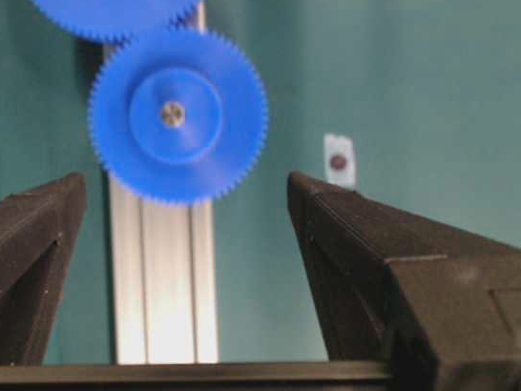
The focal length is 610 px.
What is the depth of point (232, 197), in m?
0.397
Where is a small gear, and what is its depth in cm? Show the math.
Pixel: (178, 113)
Endpoints: (92, 95), (264, 136)
Size in pixels = √((264 - 92)² + (136 - 95)²) = 177 px
True size ≈ 10.0 cm
Distance from the camera = focal length × true size / size in pixels = 610 × 10.0 / 177 = 34.5 cm
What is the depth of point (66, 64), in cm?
39.8
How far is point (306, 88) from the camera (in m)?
0.392
